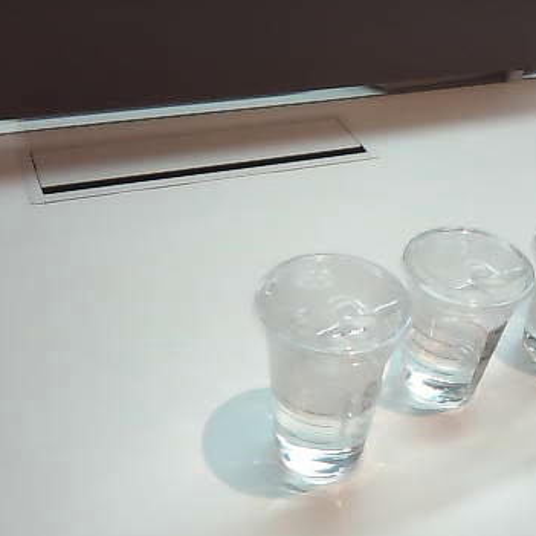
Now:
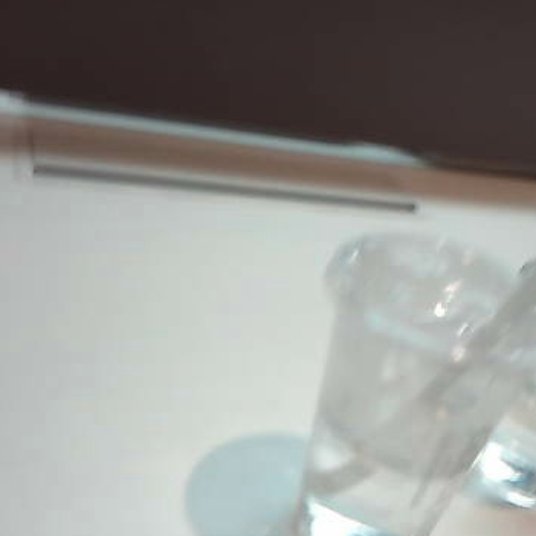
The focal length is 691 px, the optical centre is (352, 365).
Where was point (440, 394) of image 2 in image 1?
[334, 374]
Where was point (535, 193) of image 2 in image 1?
[478, 100]
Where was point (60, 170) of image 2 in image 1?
[61, 188]
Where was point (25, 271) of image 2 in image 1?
[57, 291]
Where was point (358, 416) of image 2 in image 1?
[291, 390]
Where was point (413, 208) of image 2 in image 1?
[363, 149]
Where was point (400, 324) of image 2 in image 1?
[299, 339]
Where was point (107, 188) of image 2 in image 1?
[102, 197]
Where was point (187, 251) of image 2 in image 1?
[174, 243]
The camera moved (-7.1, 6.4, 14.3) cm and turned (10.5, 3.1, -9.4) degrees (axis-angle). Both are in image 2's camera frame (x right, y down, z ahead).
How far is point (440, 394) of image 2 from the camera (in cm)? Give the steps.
Same point in image 1: (334, 374)
Lens distortion: small
Without the rotation = (334, 374) rotated by (-10.5, -3.1, 9.4) degrees = (284, 496)
Parallax in x = 284 - 440 = -156 px
Pixels from centre = 284 - 352 = -68 px
Depth = (focal length × move right - pixels from centre × move ahead) / parallax = (691 × (-7.1) - (-68) × 14.3) / (-156) = (-4906.1 - (-972.4)) / (-156) = -3933.7 / (-156) = 25.2 cm
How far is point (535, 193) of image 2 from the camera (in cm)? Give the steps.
Same point in image 1: (478, 100)
Lens distortion: small
Without the rotation = (478, 100) rotated by (-10.5, -3.1, 9.4) degrees = (464, 258)
Parallax in x = 464 - 535 = -71 px
Pixels from centre = 464 - 352 = 112 px
Depth = (focal length × move right - pixels from centre × move ahead) / parallax = (691 × (-7.1) - 112 × 14.3) / (-71) = (-4906.1 - 1601.6) / (-71) = -6507.7 / (-71) = 91.7 cm
